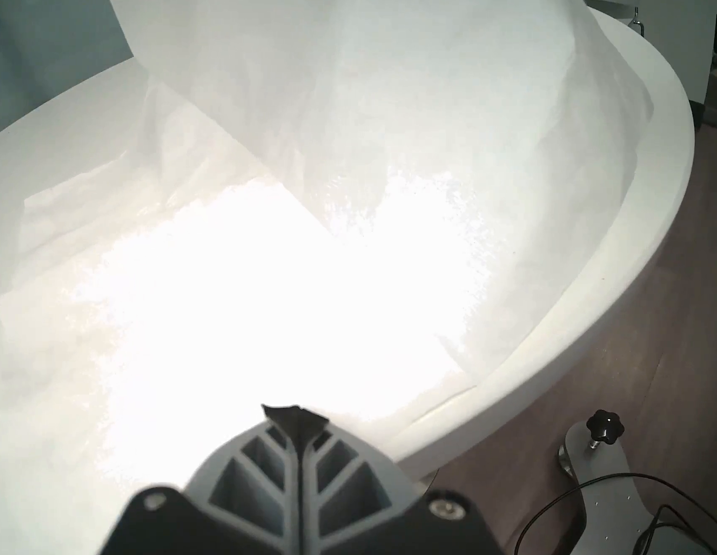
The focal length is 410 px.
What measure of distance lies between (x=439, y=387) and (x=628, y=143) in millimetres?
162

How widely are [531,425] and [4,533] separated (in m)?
0.91

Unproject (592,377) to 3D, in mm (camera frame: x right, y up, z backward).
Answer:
(518, -214, -894)

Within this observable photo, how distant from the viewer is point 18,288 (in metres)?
0.20

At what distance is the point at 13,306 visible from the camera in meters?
0.19

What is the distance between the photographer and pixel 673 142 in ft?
0.66

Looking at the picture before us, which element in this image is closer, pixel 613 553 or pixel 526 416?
pixel 613 553

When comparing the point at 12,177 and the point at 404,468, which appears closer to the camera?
the point at 404,468

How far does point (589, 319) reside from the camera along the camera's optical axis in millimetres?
134

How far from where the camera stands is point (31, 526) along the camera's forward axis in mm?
103

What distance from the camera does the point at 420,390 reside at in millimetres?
127

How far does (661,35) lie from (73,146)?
6.623 feet

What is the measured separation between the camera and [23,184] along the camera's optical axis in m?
0.33

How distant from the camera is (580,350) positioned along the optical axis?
13.9 centimetres

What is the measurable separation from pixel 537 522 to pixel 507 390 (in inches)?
29.40

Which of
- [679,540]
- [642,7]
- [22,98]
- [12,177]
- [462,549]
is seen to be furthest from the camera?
[642,7]

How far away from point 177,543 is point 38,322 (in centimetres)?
17.7

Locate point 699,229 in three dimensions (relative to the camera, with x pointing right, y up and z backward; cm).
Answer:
(103.3, 15.4, -117.8)

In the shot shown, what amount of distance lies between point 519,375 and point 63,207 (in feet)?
1.03

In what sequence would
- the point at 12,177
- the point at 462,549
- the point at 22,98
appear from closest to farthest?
the point at 462,549 → the point at 12,177 → the point at 22,98

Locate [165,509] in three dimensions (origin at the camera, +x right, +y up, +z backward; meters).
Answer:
(-0.036, -0.044, -0.068)

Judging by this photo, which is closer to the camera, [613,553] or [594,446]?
[613,553]

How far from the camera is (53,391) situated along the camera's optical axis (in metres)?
0.14
